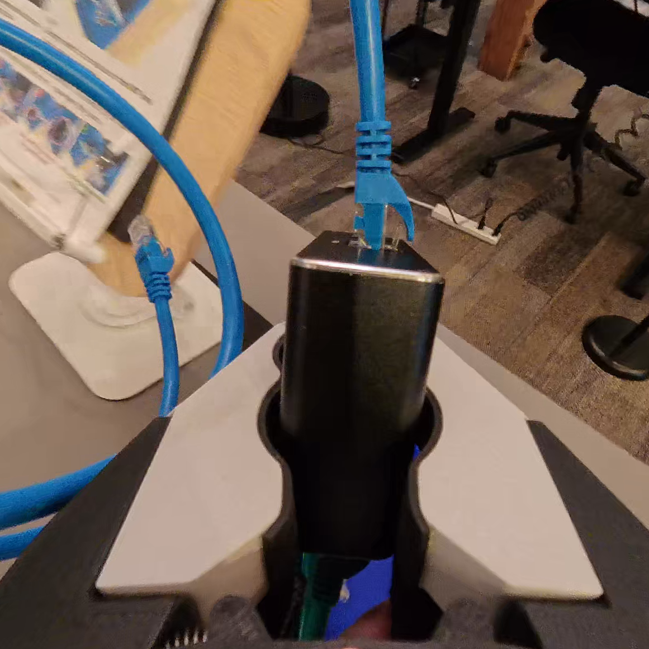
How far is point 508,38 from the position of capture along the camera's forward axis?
2.322m

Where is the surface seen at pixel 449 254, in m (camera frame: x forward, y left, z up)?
(1.616, -0.450, 0.242)

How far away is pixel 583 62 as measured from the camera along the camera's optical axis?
1.501m

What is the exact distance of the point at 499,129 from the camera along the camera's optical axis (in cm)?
211.9

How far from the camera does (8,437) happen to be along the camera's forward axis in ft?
1.351

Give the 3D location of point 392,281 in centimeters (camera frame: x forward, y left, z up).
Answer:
(7.7, -1.2, 0.7)

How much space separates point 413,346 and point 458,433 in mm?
22

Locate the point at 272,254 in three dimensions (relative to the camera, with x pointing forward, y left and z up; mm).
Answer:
(577, 63, 83)

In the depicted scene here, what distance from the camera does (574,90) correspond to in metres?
2.447

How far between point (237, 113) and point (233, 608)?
279 millimetres

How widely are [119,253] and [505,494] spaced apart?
1.012 ft

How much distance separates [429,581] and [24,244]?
63.4 cm

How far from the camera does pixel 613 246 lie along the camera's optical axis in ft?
5.528

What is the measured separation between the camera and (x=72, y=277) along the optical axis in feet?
1.739

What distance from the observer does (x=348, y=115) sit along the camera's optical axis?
7.039ft

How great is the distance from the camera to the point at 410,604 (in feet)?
0.338

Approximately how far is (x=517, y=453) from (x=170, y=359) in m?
0.182
